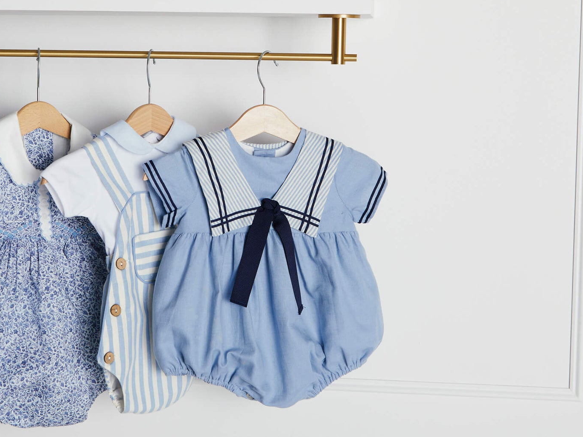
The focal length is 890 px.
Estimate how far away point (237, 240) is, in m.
1.268
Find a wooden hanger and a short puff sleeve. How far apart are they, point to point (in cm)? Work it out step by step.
Wooden hanger: pixel (264, 119), depth ≈ 130.7 cm
Short puff sleeve: pixel (360, 184), depth ≈ 128.8 cm
Offset in the image plane ≈ 16.6 cm
Depth offset = 130.7 − 128.8 = 1.9 cm
Total distance = √(offset in the image plane² + depth offset²) = √(16.6² + 1.9²) = 16.7 cm
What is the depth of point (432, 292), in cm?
140.5
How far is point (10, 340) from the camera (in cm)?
128.7
